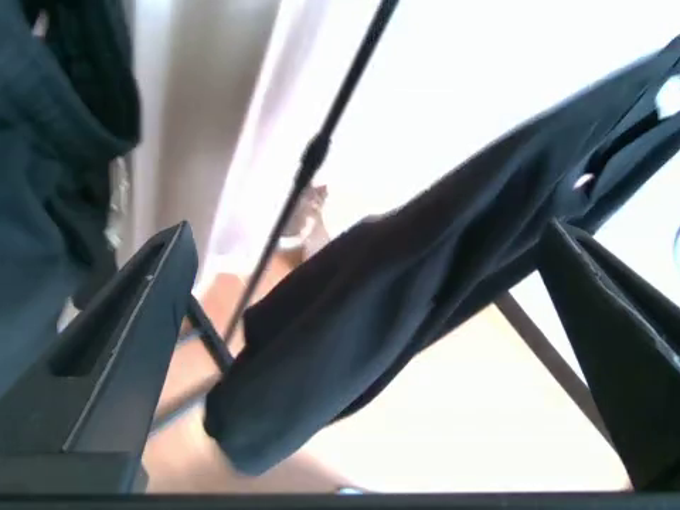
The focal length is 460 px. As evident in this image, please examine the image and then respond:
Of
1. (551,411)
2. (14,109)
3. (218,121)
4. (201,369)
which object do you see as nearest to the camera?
(14,109)

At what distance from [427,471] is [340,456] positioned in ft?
0.890

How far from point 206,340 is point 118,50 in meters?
1.025

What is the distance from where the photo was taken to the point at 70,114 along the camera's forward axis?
0.250m

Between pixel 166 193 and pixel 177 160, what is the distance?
104mm

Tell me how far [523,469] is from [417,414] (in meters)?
0.397

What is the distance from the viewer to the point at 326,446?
4.036 ft

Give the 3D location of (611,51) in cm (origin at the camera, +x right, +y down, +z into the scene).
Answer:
(67.2, -50.5, 113.8)

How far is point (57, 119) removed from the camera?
0.818 ft

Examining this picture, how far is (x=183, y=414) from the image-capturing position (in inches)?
45.70

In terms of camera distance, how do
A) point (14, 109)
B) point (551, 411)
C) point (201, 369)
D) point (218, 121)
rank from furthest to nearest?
point (551, 411)
point (201, 369)
point (218, 121)
point (14, 109)

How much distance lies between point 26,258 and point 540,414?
67.17 inches

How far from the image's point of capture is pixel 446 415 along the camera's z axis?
1443 mm

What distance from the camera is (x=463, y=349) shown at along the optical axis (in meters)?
1.630

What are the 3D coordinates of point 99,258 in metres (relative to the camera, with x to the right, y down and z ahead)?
(-0.178, 0.003, 0.336)

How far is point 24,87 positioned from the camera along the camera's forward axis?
22.2 cm

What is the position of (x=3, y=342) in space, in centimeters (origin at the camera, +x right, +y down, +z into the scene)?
(-18.3, 4.7, 24.4)

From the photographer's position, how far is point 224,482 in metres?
1.094

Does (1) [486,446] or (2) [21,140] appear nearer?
(2) [21,140]

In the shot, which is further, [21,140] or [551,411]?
[551,411]

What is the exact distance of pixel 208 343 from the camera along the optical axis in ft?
4.154

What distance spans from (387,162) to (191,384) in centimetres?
78.2

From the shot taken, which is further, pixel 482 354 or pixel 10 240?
pixel 482 354
